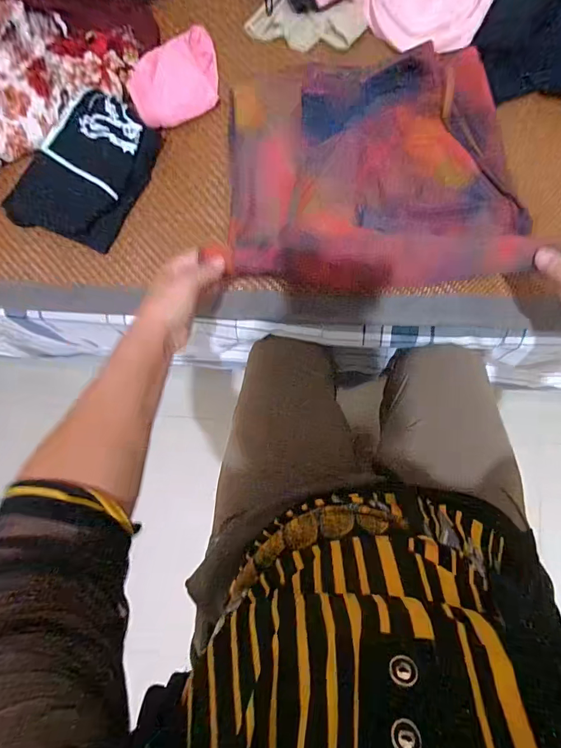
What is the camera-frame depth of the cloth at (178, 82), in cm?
59.8
